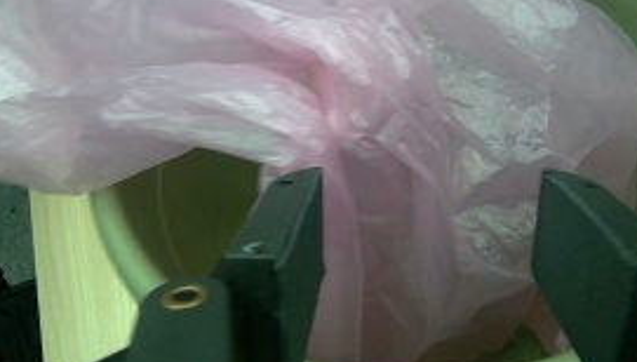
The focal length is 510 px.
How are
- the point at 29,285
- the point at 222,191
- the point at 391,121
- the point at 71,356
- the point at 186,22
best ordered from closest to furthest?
1. the point at 391,121
2. the point at 186,22
3. the point at 222,191
4. the point at 71,356
5. the point at 29,285

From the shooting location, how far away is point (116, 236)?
0.542 feet

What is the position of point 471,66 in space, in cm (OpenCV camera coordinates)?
(4.9, -3.7, 16.0)

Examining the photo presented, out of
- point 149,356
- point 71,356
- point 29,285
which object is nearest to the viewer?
point 149,356

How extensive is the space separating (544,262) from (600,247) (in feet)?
0.088

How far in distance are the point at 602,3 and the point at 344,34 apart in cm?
13.2

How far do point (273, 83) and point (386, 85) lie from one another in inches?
1.25

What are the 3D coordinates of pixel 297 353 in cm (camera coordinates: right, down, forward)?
(-0.3, 2.7, 8.2)

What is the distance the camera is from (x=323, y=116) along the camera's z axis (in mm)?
140

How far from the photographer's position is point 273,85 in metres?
0.144

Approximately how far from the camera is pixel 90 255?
388mm

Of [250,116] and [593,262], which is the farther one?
[250,116]

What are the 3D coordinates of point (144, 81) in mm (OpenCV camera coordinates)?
(-47, -27, 145)

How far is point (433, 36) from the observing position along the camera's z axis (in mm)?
159

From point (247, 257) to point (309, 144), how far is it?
6.3 centimetres

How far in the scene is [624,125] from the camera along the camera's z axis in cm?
16.7

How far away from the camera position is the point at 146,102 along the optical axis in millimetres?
140

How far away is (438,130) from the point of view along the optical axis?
14.8cm

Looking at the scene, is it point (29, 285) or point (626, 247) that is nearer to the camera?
point (626, 247)

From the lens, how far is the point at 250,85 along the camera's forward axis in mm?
143

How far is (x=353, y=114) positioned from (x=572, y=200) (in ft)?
0.212

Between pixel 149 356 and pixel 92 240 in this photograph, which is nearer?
pixel 149 356

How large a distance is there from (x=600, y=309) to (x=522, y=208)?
85mm
